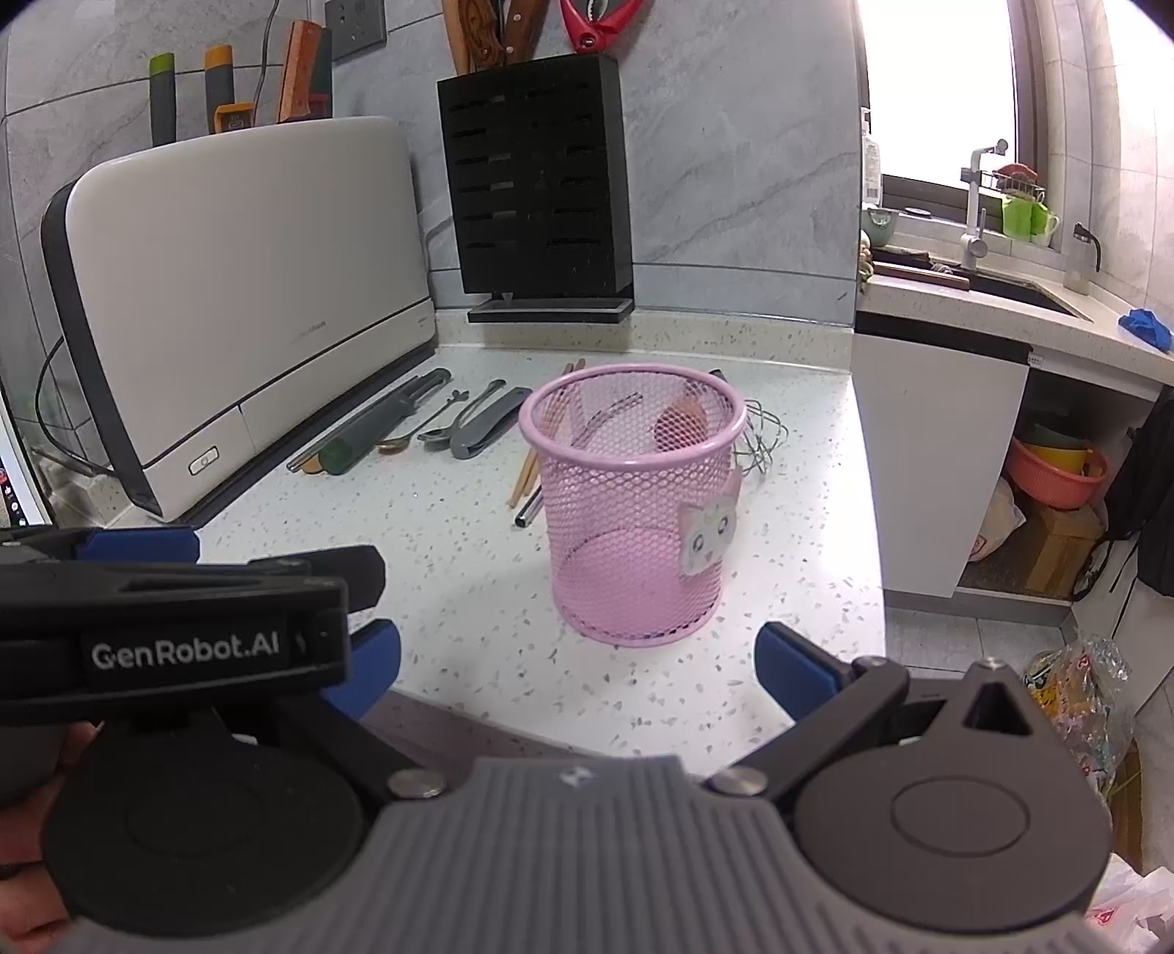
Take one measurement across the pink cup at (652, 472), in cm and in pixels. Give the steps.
Actual span ≈ 11.9 cm
Edges: (630, 363), (685, 636)
Apparent span = sqrt((685 - 630)^2 + (636 - 363)^2) = 278 px
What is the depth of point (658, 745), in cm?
18.7
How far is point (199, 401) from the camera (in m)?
0.32
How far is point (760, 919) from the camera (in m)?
0.04
